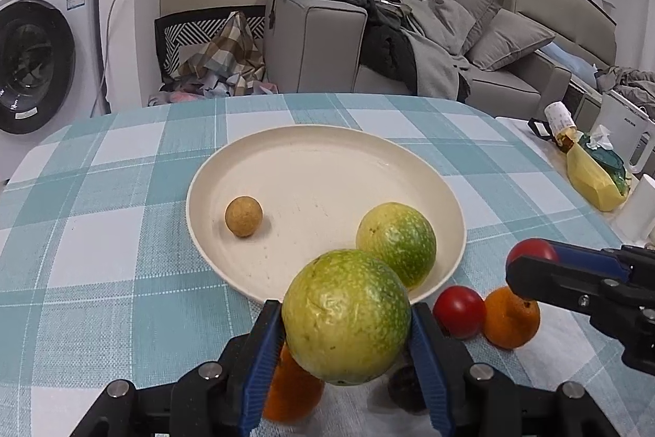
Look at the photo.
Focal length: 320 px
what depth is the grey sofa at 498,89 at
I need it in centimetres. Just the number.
127.3
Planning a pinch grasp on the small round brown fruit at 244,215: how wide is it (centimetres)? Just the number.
3.0
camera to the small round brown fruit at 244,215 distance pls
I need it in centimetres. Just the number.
22.6
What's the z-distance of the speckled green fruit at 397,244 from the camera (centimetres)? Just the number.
19.5
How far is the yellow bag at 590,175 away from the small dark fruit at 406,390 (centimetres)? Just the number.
70.2
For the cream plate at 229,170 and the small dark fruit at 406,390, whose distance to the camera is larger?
cream plate
